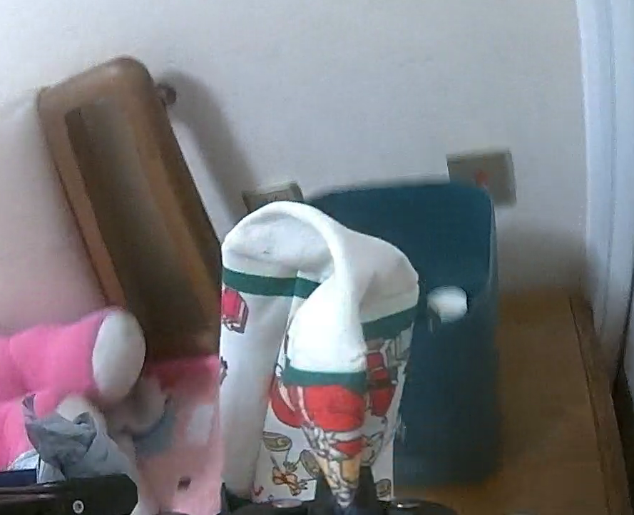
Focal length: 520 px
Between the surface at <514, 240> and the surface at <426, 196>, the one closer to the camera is the surface at <426, 196>.
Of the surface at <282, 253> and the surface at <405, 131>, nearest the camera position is the surface at <282, 253>.
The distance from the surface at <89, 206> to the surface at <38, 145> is 11.8 cm.
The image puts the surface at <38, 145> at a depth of 63.9 cm.
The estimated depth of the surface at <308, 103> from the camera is 66.4 cm.
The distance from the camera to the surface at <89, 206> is 69.4 cm.
